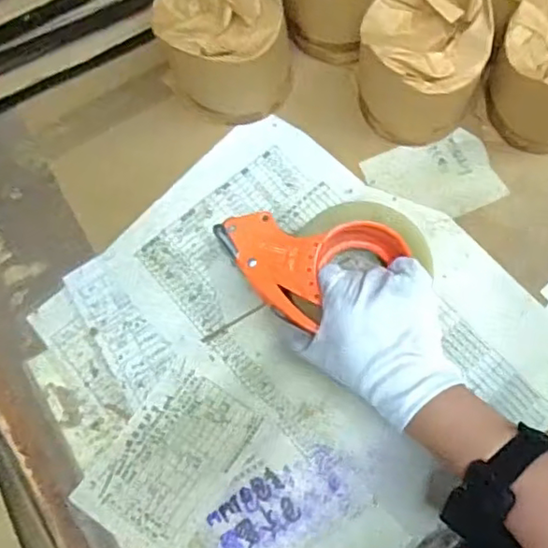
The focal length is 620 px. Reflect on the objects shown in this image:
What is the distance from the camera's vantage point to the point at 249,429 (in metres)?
0.520

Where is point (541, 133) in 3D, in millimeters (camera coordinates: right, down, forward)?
(242, -128, 534)

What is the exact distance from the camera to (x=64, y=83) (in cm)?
62.2

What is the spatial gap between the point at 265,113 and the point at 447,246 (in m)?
0.207

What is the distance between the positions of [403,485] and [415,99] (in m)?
0.323

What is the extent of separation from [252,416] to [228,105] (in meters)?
0.272

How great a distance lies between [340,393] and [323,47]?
32.0cm

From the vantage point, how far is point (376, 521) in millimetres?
486

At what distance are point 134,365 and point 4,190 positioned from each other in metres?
0.208

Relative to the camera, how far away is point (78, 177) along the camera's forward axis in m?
0.604

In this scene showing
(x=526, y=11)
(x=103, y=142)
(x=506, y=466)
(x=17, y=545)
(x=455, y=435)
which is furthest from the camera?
(x=103, y=142)

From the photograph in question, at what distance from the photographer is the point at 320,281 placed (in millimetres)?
473

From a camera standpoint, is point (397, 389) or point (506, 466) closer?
point (506, 466)

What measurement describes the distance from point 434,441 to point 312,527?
138mm

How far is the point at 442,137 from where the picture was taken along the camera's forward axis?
0.557 m

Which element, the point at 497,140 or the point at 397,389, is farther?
the point at 497,140

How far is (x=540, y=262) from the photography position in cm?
52.1

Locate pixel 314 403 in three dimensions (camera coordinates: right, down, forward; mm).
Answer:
(35, 108, 515)

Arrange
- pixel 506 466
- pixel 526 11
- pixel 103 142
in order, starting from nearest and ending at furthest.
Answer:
pixel 506 466 < pixel 526 11 < pixel 103 142

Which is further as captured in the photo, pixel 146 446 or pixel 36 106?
pixel 36 106

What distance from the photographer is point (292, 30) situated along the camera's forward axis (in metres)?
0.589

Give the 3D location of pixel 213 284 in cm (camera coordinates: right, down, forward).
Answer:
(-5.0, 1.0, 55.0)

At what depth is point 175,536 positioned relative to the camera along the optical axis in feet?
1.677
